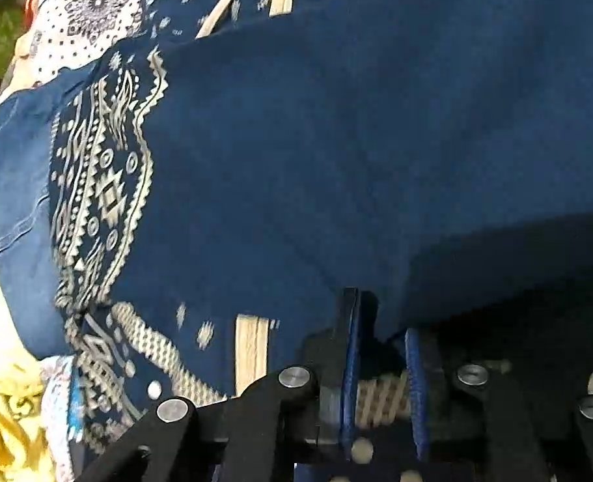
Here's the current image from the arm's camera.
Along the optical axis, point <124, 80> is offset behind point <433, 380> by 13.4 cm.
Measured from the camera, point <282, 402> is 7.5 cm away.
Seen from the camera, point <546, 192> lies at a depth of 8.4 cm.
